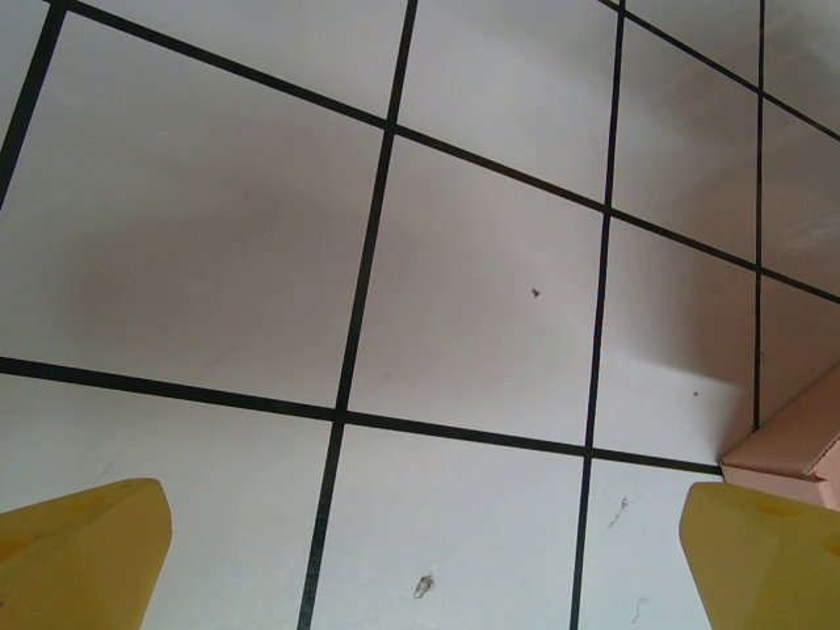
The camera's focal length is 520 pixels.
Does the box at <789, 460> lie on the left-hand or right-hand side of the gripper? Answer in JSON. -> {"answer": "right"}
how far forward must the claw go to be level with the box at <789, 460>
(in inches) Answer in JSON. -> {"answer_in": 3.5}
